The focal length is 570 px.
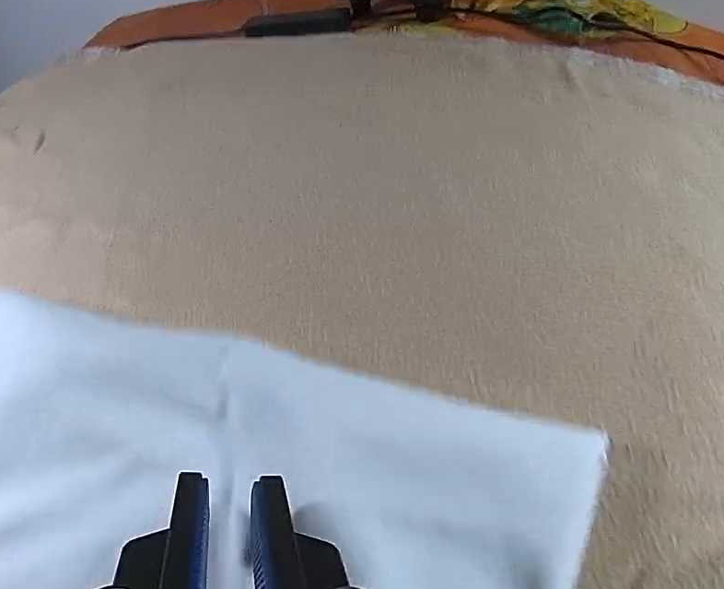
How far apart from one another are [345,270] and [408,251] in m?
0.023

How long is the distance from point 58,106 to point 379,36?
0.220 metres

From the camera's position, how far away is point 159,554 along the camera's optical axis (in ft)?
0.277

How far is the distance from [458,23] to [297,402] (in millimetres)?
253

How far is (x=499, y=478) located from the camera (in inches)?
5.07

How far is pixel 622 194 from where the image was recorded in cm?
20.5

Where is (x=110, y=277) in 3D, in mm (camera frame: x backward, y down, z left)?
(-217, -8, 102)

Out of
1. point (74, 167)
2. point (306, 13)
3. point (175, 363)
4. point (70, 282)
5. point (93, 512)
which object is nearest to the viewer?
point (93, 512)

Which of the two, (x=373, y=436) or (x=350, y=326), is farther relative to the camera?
(x=350, y=326)

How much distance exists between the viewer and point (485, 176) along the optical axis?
0.219 m

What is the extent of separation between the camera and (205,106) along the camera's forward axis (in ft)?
0.933

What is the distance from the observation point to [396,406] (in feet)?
0.470

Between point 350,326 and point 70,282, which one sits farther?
point 70,282

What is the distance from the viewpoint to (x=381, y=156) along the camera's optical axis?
235 mm

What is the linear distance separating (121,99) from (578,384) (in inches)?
11.81

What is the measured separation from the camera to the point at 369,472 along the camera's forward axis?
0.434 feet

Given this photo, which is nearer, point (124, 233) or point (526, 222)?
point (526, 222)

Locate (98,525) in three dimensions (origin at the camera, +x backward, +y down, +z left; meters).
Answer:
(-0.134, 0.064, 0.070)

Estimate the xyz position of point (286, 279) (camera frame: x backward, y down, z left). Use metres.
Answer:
(-0.202, -0.005, 0.027)

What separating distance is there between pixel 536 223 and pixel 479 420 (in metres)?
0.091

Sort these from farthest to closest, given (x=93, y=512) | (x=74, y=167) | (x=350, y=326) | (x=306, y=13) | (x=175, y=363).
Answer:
(x=306, y=13) → (x=74, y=167) → (x=350, y=326) → (x=175, y=363) → (x=93, y=512)

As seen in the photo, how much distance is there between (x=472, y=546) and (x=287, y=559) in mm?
54

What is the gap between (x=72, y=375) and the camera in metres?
0.165
